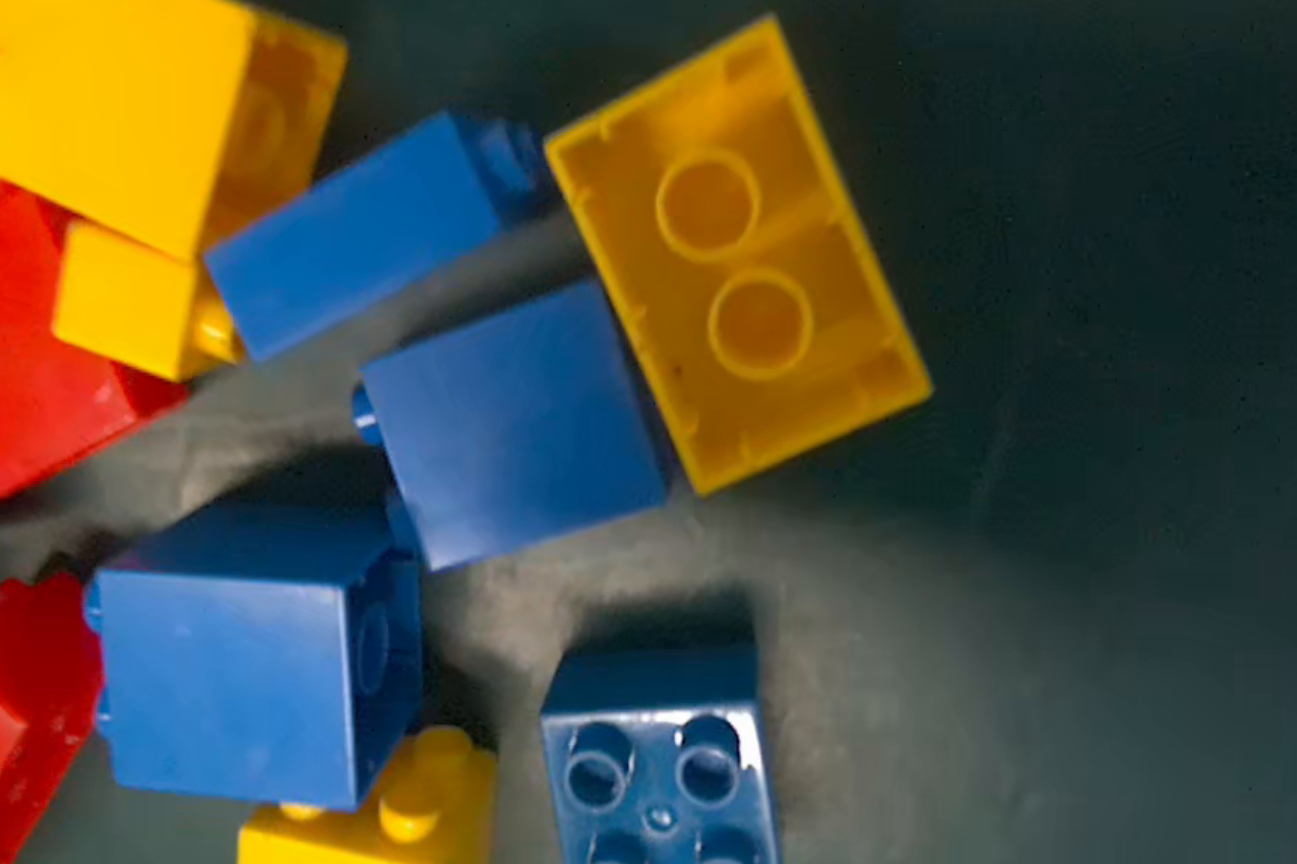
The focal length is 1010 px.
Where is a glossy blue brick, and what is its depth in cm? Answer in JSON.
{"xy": [507, 410], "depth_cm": 14.6}
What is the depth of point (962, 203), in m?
0.145
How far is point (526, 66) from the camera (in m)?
0.154
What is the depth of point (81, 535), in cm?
18.3
